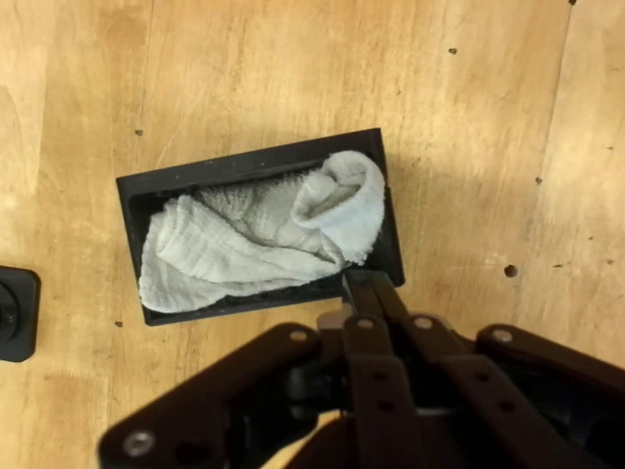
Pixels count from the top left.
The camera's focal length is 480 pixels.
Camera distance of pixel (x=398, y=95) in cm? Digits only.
35.9
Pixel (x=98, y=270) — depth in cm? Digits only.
37.3
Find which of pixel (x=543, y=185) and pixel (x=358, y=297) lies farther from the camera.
pixel (x=543, y=185)
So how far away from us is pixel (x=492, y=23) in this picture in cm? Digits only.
35.4
